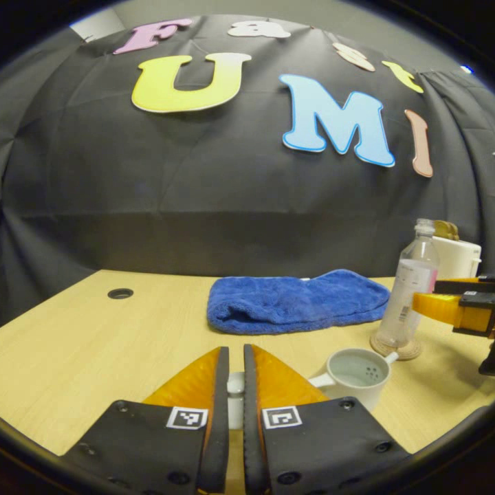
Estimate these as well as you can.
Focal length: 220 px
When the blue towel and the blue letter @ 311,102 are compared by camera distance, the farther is the blue letter.
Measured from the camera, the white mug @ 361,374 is 16 centimetres away.
